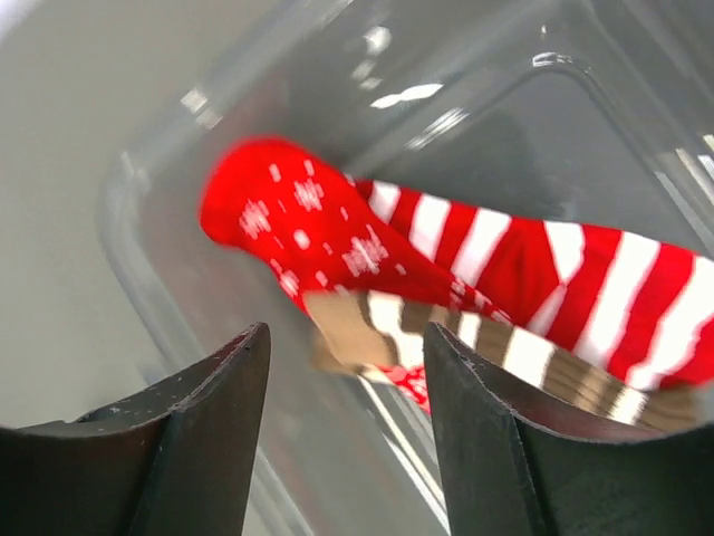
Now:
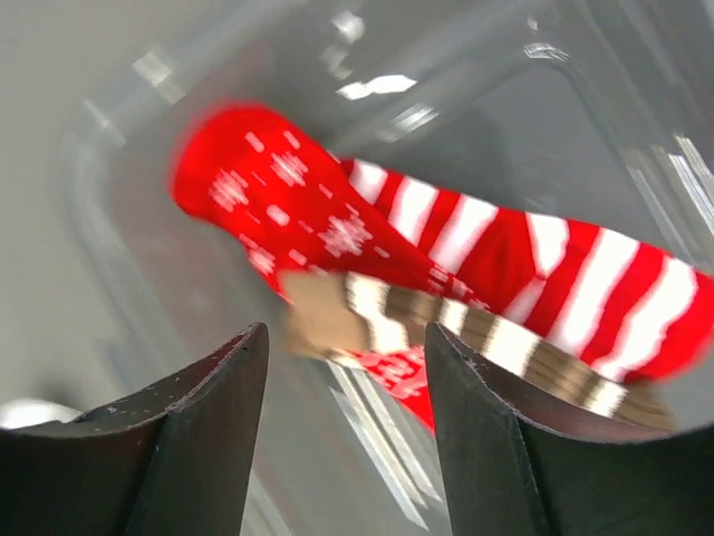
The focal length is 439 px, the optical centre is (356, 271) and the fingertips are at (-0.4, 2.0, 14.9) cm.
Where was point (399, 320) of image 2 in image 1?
[418, 334]
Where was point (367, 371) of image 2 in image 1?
[397, 386]
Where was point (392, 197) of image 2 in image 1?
[410, 214]
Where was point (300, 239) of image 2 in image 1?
[323, 261]
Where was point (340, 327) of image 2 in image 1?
[363, 343]
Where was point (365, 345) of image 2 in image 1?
[390, 360]
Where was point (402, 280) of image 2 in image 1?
[422, 296]
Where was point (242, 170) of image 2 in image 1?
[267, 199]
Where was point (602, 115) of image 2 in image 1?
[620, 119]
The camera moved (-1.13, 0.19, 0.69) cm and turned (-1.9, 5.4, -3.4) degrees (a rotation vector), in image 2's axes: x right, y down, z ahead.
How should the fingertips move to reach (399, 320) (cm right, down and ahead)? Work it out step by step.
In image 1: (418, 334)
Lens distortion: small
With the camera's turn undone = (418, 334) rotated by (1.9, -5.4, 3.4) degrees = (373, 321)
Disparity in x = 373 − 399 = -26 px
Pixels from centre = 373 − 356 = 17 px
Depth = (focal length × move right − pixels from centre × move ahead) ÷ disparity = (439 × (-1.13) − 17 × 0.69) ÷ (-26) = (-496.07 − 11.73) ÷ (-26) = -507.8 ÷ (-26) = 19.5 cm
Right of the camera = (x − centre x) × depth ÷ focal length = (399 − 356) × 19.5 ÷ 439 = 1.9 cm
Down from the camera = (y − centre y) × depth ÷ focal length = (320 − 271) × 19.5 ÷ 439 = 2.2 cm
Offset = (right, down, depth) − fingertips = (1.9, 2.2, 19.5) − (-0.4, 2.0, 14.9) = (2.3, 0.2, 4.6) cm
Between the fingers? no
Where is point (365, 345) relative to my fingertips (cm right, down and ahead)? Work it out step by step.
In image 1: (390, 360)
Lens distortion: small
With the camera's turn undone = (390, 360) rotated by (1.9, -5.4, 3.4) degrees = (344, 345)
Disparity in x = 344 − 365 = -21 px
Pixels from centre = 344 − 356 = -12 px
Depth = (focal length × move right − pixels from centre × move ahead) ÷ disparity = (439 × (-1.13) − (-12) × 0.69) ÷ (-21) = (-496.07 − (-8.28)) ÷ (-21) = -487.79 ÷ (-21) = 23.2 cm
Right of the camera = (x − centre x) × depth ÷ focal length = (365 − 356) × 23.2 ÷ 439 = 0.5 cm
Down from the camera = (y − centre y) × depth ÷ focal length = (345 − 271) × 23.2 ÷ 439 = 3.9 cm
Offset = (right, down, depth) − fingertips = (0.5, 3.9, 23.2) − (-0.4, 2.0, 14.9) = (0.9, 1.9, 8.3) cm
Between the fingers? no
